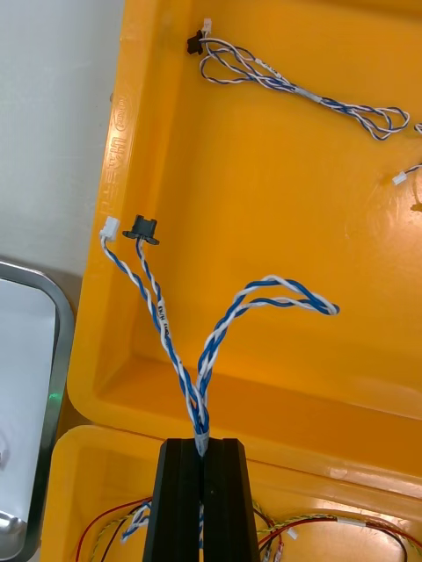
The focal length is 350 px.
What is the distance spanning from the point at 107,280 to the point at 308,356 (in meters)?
0.159

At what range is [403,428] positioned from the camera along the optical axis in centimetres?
25.2

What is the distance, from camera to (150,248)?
0.256m

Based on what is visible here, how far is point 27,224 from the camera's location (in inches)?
10.32

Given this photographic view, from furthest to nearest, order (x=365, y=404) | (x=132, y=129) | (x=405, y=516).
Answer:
(x=365, y=404) → (x=405, y=516) → (x=132, y=129)

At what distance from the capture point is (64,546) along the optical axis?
0.758ft

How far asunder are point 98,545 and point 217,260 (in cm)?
27.6

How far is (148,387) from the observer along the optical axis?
0.236 m

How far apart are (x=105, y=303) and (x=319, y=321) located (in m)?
0.155

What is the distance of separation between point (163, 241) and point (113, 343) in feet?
0.265

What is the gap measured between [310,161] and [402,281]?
10.8 centimetres

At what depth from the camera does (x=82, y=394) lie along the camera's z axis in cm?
21.0

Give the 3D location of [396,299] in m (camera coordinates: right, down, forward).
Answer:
(0.140, 0.013, 0.250)

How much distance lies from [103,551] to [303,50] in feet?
1.413

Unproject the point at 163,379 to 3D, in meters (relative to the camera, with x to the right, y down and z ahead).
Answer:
(-0.028, 0.071, 0.250)

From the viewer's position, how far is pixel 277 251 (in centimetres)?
25.0

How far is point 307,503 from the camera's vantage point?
0.283 meters

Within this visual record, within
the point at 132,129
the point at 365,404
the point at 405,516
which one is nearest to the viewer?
the point at 132,129

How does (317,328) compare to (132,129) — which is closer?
(132,129)

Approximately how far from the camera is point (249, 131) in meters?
0.237

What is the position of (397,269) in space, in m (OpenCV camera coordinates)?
(0.139, -0.008, 0.246)

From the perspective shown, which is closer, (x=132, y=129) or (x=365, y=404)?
(x=132, y=129)
